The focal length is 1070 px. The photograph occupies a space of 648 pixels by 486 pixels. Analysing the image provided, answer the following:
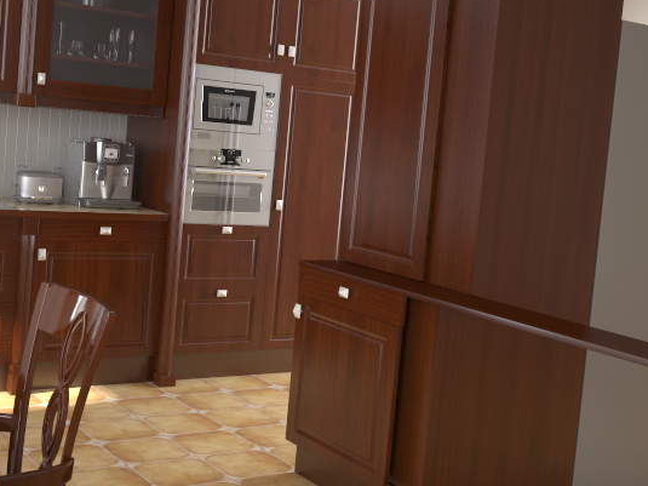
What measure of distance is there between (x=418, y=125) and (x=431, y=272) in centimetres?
50

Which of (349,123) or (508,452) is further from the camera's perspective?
(349,123)

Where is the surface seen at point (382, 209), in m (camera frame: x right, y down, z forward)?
(0.21, -0.12, 3.78)

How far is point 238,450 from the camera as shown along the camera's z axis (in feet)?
13.9

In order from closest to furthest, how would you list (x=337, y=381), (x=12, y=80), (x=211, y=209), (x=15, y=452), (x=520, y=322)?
(x=15, y=452) → (x=520, y=322) → (x=337, y=381) → (x=12, y=80) → (x=211, y=209)

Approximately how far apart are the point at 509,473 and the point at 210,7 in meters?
2.67

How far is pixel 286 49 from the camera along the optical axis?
5.33 meters

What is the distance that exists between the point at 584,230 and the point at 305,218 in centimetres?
212

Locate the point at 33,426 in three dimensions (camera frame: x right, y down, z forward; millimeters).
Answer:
(-1148, 724, 4364)

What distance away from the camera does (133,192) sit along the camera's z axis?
5467 millimetres

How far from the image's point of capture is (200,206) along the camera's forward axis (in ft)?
17.1

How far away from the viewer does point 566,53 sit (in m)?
3.50

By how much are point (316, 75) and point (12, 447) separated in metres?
3.64

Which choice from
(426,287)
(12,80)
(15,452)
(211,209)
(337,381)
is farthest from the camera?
(211,209)

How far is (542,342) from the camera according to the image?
3.62 metres

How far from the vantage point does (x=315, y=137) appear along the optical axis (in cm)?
550

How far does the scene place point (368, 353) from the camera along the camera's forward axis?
3.55 meters

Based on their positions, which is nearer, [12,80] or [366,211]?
[366,211]

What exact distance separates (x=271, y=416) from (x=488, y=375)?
59.7 inches

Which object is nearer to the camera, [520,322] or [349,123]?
[520,322]

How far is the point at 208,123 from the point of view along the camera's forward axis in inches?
204

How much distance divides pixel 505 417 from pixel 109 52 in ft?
8.45

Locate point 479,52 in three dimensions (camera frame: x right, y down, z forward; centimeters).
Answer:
(50, -61, 339)
